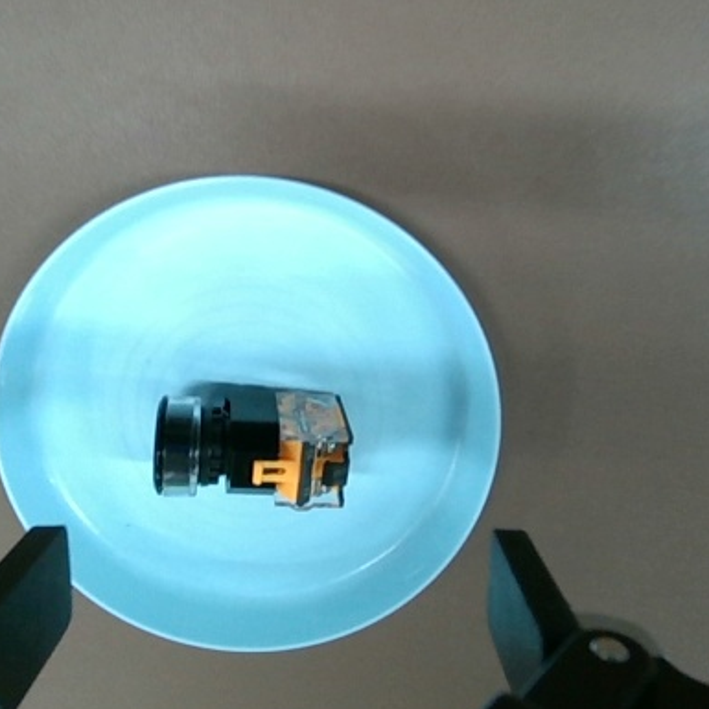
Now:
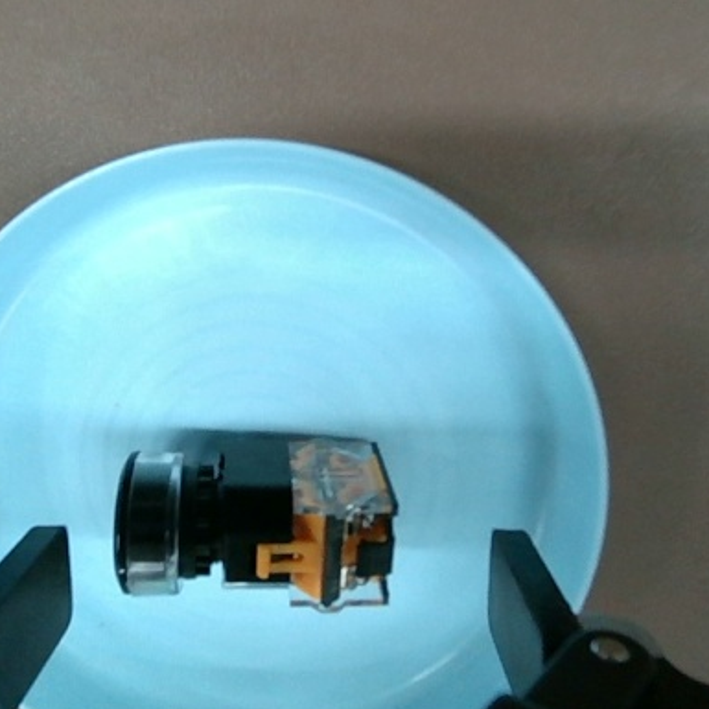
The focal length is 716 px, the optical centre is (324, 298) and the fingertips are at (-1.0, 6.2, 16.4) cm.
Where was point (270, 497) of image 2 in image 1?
[263, 429]
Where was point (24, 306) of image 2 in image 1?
[82, 289]
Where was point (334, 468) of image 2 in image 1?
[308, 411]
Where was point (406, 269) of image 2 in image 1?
[363, 268]
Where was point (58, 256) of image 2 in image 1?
[108, 253]
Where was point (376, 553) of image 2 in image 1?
[336, 470]
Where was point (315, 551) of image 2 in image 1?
[294, 467]
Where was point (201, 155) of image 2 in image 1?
[219, 186]
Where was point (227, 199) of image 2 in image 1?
[236, 214]
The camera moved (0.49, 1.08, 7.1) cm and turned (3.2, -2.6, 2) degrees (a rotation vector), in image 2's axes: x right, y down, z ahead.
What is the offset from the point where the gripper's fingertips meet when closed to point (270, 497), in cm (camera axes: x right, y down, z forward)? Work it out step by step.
Same point in image 1: (263, 429)
Lens distortion: small
Corrected for the turn = (263, 429) rotated by (-3.2, 2.6, -2) degrees = (300, 472)
Shift in x = 300 - 270 = 30 px
Pixels from centre = 300 - 324 = -24 px
Depth = (focal length * move right - pixels from centre * move ahead) / shift = (716 * 0.49 - (-24) * 7.1) / 30 = (350.84 - (-170.4)) / 30 = 521.24 / 30 = 17.4 cm
Right of the camera = (x - centre x) * depth / focal length = (270 - 324) * 17.4 / 716 = -1.3 cm
Down from the camera = (y - centre y) * depth / focal length = (497 - 298) * 17.4 / 716 = 4.8 cm
From the fingertips = (right, down, depth) - fingertips = (-1.3, 4.8, 17.4) - (-1.0, 6.2, 16.4) = (-0.3, -1.4, 1.0) cm
Would closing now pinch that exact spot? maybe
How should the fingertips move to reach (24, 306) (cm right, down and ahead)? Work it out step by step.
Same point in image 1: (82, 289)
Lens distortion: small
Corrected for the turn = (82, 289) rotated by (-3.2, 2.6, -2) degrees = (118, 337)
Shift in x = 118 - 24 = 94 px
Pixels from centre = 118 - 324 = -206 px
Depth = (focal length * move right - pixels from centre * move ahead) / shift = (716 * 0.49 - (-206) * 7.1) / 94 = (350.84 - (-1462.6)) / 94 = 1813.44 / 94 = 19.3 cm
Right of the camera = (x - centre x) * depth / focal length = (24 - 324) * 19.3 / 716 = -8.1 cm
Down from the camera = (y - centre y) * depth / focal length = (306 - 298) * 19.3 / 716 = 0.2 cm
From the fingertips = (right, down, depth) - fingertips = (-8.1, 0.2, 19.3) - (-1.0, 6.2, 16.4) = (-7.1, -6.0, 2.9) cm
Would closing now pinch that exact spot? no
